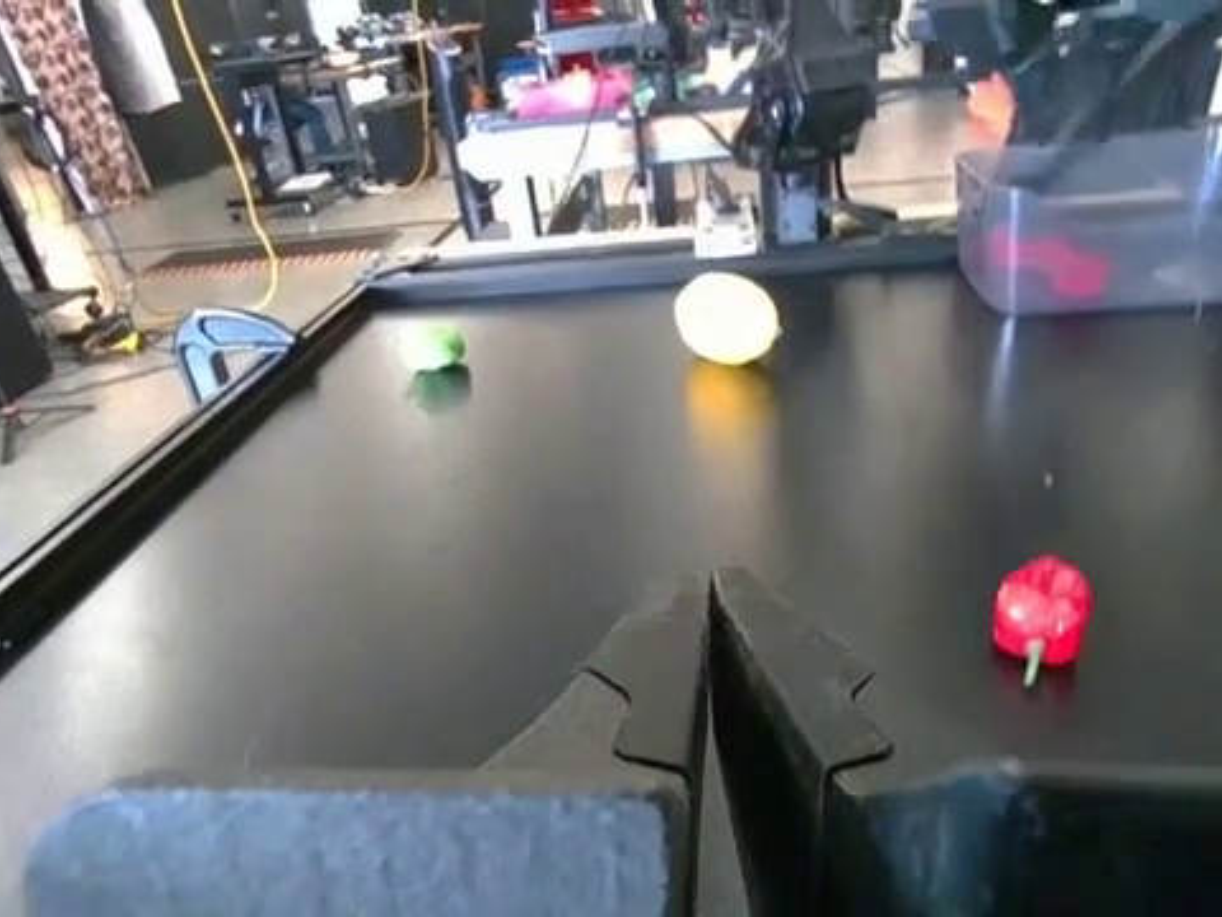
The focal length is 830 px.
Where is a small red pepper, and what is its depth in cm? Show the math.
Pixel: (1042, 602)
Endpoints: (994, 644), (1087, 591)
Size in pixels = sqrt((1087 - 994)**2 + (644 - 591)**2) = 107 px
Physical size ~ 3.3 cm
Distance from the camera = focal length * physical size / size in pixels = 830 * 3.3 / 107 = 25.6 cm
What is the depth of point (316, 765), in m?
0.26
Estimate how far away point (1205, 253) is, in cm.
48.9
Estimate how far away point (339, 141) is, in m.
4.79
